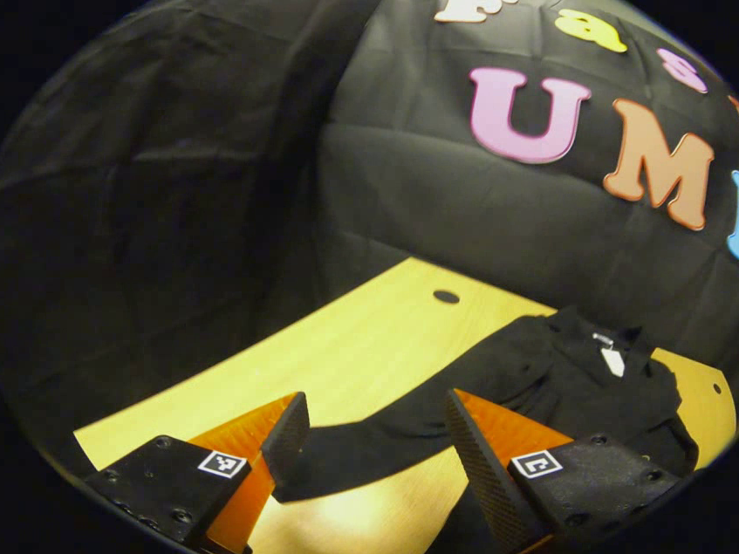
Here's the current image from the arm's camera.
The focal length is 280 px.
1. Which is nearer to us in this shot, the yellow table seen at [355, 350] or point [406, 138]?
In the depth comparison of the yellow table seen at [355, 350] and point [406, 138], the closer one is the yellow table seen at [355, 350].
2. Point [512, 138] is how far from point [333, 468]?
The distance from point [333, 468] to point [512, 138] is 29.1 inches.
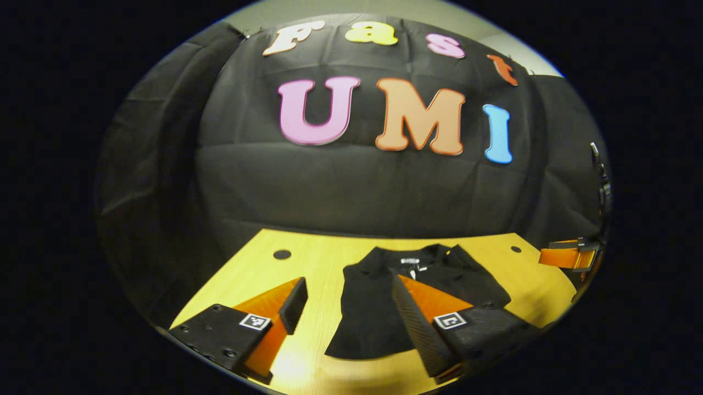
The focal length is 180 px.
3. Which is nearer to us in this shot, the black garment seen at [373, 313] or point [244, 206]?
In the depth comparison of the black garment seen at [373, 313] and point [244, 206], the closer one is the black garment seen at [373, 313].
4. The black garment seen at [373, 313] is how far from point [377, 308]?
The distance from point [377, 308] to the black garment seen at [373, 313] is 0.7 inches.
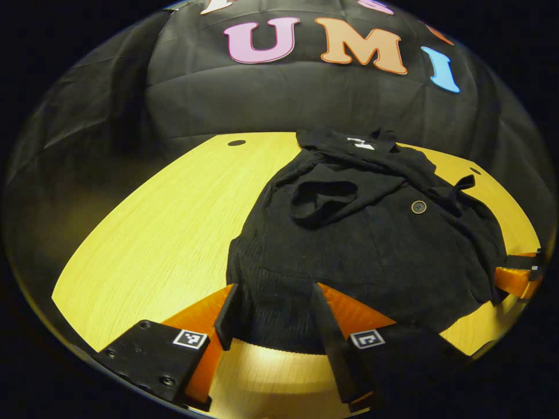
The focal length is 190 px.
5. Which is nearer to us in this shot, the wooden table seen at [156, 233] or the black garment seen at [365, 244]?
In the depth comparison of the wooden table seen at [156, 233] and the black garment seen at [365, 244], the closer one is the black garment.
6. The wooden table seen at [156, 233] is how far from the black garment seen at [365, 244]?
The distance from the black garment seen at [365, 244] to the wooden table seen at [156, 233] is 10.1 inches.
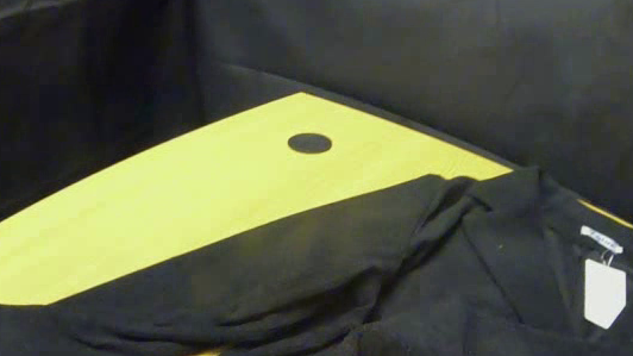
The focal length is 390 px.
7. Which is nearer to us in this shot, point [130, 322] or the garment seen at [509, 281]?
In the depth comparison of point [130, 322] and the garment seen at [509, 281], the closer one is point [130, 322].
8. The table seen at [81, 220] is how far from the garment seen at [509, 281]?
The distance from the garment seen at [509, 281] to the table seen at [81, 220] is 14.7 inches.
